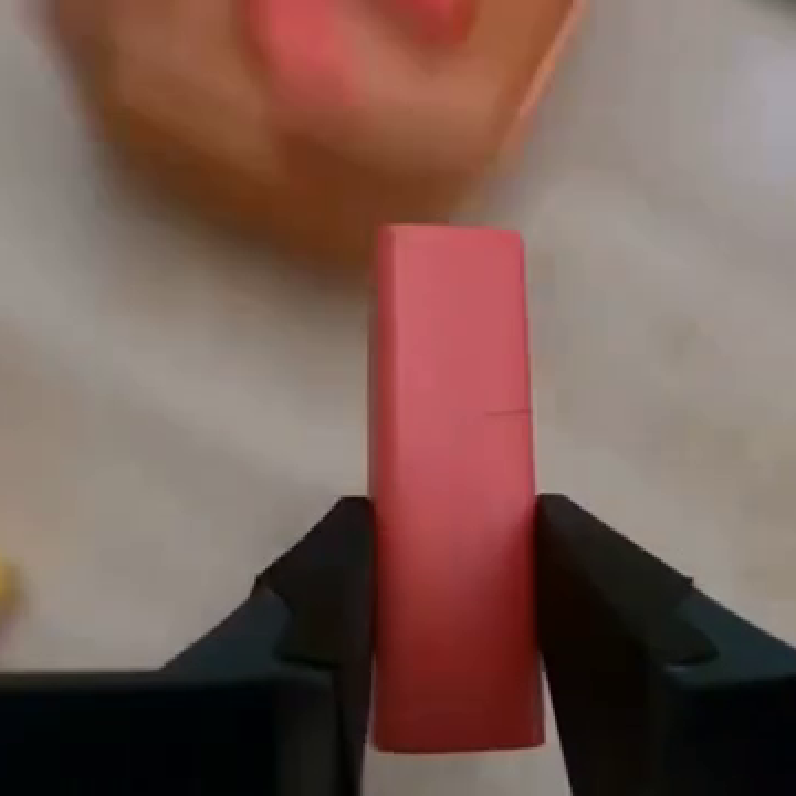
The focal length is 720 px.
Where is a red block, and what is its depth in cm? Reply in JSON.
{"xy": [452, 443], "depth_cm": 9.6}
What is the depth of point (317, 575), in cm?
7.6
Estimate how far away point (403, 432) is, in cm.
9.7
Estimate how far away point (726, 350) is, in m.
0.25
